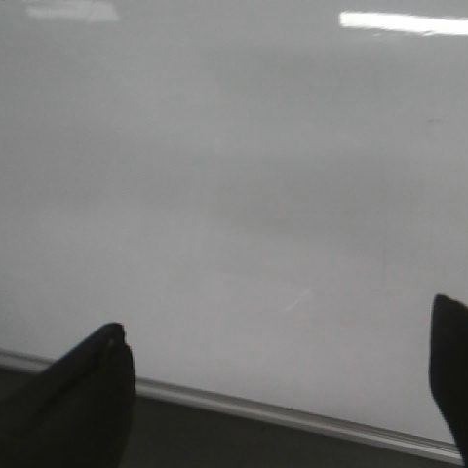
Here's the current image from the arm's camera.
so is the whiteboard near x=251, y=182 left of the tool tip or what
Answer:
Yes.
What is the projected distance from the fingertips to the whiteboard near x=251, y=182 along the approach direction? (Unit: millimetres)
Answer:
I'd say 220 mm.
